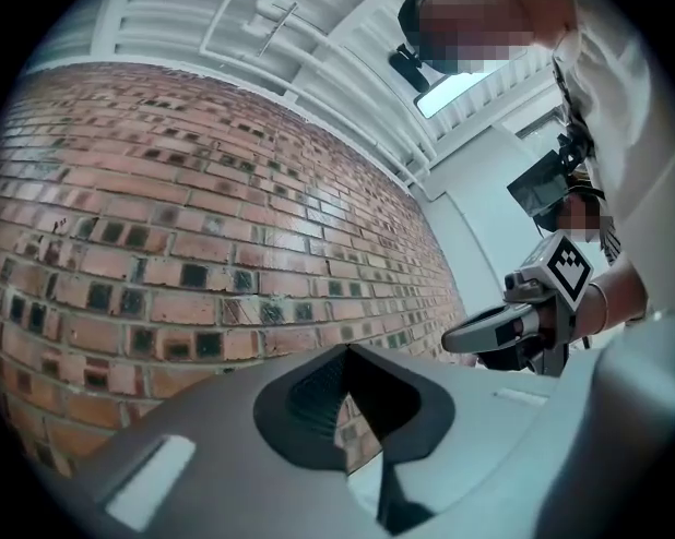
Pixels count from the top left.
- how far away is pixel (x=480, y=198) from the camera in this shot
No need to be exact.
- Around 1.23m.
- how much further back is pixel (x=318, y=147) compared to pixel (x=280, y=155)
No need to be exact.
- 0.23m farther.
- Pixel (x=413, y=189) — depth? No need to be exact.
- 1.83m, roughly.
